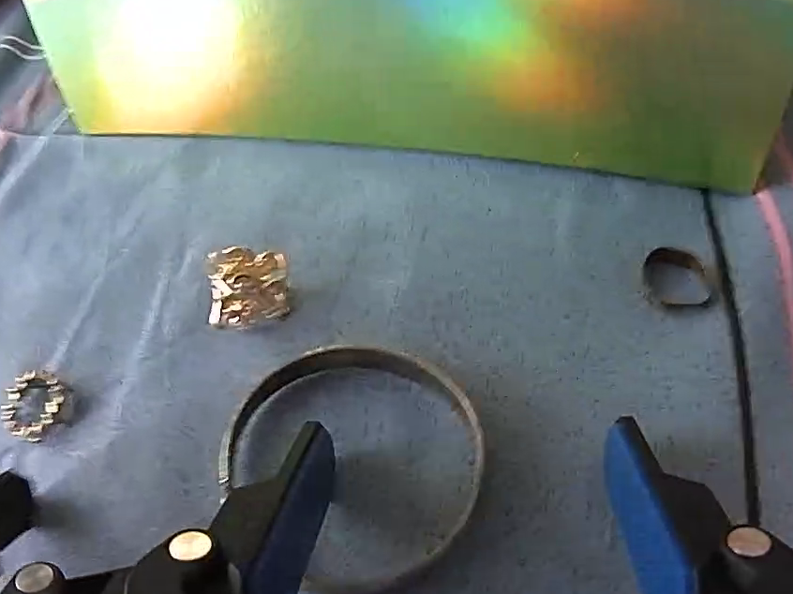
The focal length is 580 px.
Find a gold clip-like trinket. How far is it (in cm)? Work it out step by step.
Location: (246, 289)
Endpoints: (248, 248), (250, 327)
Size in the image = √((250 - 248)² + (327 - 248)²) = 79 px
True size ≈ 2.0 cm
Distance from the camera = focal length × true size / size in the image = 580 × 2.0 / 79 = 14.7 cm
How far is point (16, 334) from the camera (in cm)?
14.4
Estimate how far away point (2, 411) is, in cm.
12.6
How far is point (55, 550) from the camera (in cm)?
10.4
